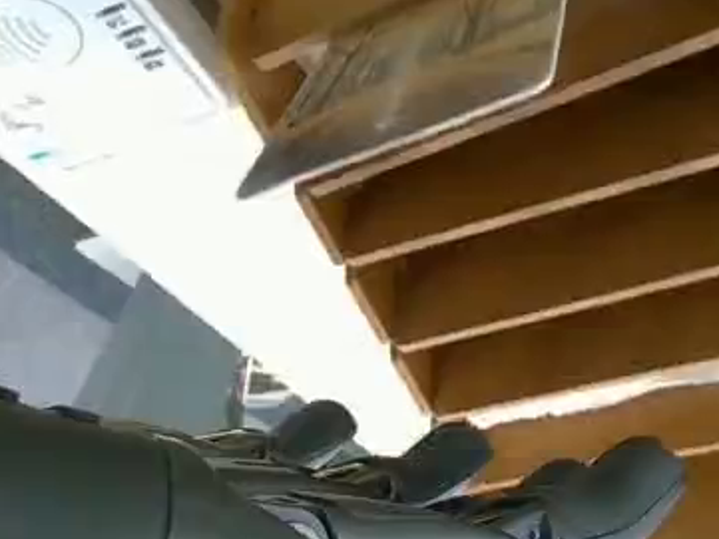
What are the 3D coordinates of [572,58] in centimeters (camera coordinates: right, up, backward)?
(4.4, 4.3, -17.4)

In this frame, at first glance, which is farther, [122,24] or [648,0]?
[122,24]

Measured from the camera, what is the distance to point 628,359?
0.209m

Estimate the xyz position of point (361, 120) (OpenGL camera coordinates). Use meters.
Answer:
(0.001, 0.024, -0.141)

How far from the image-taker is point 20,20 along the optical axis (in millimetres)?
233

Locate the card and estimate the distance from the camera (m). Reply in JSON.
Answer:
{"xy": [427, 58], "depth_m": 0.147}

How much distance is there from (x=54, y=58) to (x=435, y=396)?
140 mm

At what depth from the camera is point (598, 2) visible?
0.180m

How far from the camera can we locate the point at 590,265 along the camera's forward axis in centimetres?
20.2

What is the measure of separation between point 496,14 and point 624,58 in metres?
0.034

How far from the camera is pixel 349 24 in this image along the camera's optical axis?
7.06 inches

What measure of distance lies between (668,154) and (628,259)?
0.100ft

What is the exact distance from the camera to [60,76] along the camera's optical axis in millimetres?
248

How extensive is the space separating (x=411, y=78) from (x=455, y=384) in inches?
4.35

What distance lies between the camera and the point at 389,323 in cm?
22.3

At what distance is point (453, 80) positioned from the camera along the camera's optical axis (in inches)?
5.26
